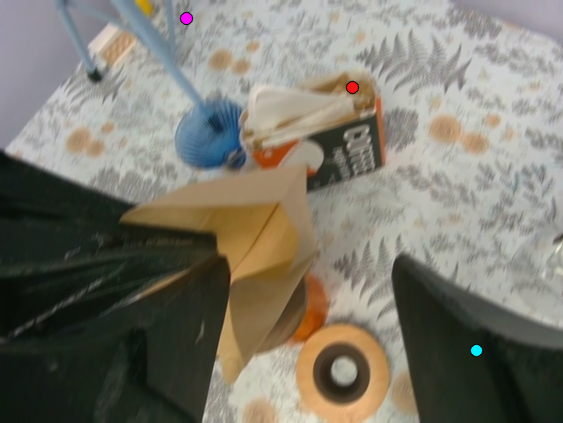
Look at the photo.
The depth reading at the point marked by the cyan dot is 7.0 cm.
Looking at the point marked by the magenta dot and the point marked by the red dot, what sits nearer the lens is the point marked by the red dot.
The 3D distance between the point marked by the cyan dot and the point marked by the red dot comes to 35.7 cm.
